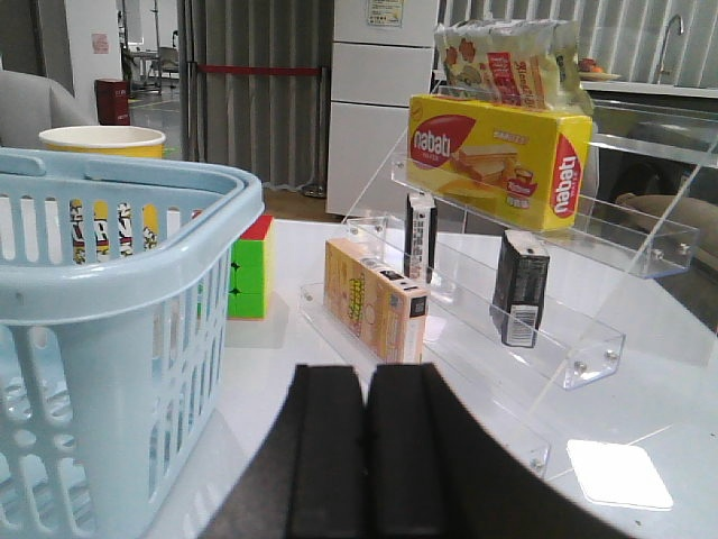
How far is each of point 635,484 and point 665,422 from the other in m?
0.095

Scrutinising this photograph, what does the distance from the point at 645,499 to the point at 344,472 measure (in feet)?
1.250

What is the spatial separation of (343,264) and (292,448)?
467 mm

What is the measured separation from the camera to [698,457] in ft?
1.383

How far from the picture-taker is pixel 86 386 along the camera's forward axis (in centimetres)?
25.1

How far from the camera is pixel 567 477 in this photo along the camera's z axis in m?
0.394

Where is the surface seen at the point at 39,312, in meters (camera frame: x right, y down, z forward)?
(-0.121, 0.021, 0.213)

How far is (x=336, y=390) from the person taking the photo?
0.340 ft

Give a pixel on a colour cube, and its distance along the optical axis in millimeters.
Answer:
(251, 270), 566 millimeters

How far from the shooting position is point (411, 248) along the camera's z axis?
19.83 inches

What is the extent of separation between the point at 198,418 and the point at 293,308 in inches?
9.63

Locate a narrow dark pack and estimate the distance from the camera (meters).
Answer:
[421,233], 0.495 meters

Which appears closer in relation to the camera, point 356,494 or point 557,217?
point 356,494

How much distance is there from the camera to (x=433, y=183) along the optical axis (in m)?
0.553

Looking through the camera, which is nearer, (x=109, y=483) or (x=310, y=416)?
(x=310, y=416)

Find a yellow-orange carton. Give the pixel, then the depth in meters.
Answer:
(375, 300), 0.502 meters

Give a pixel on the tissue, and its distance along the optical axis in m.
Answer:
(518,286), 0.391 m

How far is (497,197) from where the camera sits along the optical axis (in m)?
0.480

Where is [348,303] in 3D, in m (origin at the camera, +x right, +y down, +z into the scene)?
(-0.007, 0.047, 0.551)

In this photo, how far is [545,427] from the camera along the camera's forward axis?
44.6 centimetres

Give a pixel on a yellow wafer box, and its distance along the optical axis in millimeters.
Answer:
[500, 158], 467 millimeters

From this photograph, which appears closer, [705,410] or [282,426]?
[282,426]
